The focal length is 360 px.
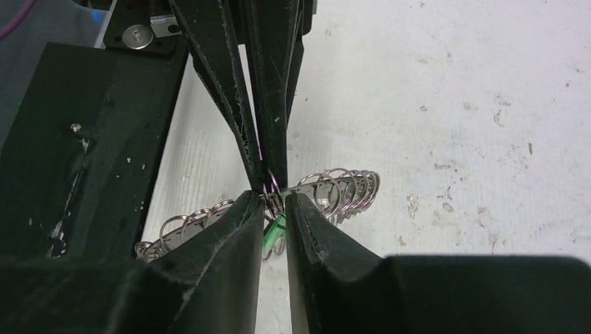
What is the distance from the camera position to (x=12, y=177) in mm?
293

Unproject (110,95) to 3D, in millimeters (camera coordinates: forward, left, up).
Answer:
(328, 173, 66)

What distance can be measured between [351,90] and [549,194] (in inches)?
8.22

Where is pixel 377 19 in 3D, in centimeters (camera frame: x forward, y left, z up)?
(39.6, -9.0, 16.2)

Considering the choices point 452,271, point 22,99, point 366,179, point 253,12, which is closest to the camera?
point 452,271

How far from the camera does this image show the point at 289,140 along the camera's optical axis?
0.334m

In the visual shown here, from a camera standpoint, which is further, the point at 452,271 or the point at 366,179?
the point at 366,179

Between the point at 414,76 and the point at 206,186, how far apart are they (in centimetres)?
23.7

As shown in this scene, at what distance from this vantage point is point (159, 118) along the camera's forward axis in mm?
327

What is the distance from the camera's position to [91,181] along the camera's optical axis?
0.300 metres

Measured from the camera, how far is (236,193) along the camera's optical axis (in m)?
0.312

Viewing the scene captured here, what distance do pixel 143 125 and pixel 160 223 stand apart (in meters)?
0.094

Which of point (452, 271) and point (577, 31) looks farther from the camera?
point (577, 31)

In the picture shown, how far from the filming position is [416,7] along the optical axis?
40.8cm

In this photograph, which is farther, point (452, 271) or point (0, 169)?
point (0, 169)

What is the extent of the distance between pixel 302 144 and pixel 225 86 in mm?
210

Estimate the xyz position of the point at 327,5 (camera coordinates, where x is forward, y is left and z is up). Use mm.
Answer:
(396, -35, 179)

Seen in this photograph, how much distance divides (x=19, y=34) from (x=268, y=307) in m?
0.355

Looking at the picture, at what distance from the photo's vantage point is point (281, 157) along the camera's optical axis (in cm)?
14.0

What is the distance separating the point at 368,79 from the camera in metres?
0.367

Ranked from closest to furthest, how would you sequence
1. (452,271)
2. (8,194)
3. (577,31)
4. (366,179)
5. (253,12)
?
1. (452,271)
2. (253,12)
3. (366,179)
4. (8,194)
5. (577,31)

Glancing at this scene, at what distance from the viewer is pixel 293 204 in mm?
128

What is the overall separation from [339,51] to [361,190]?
233 millimetres
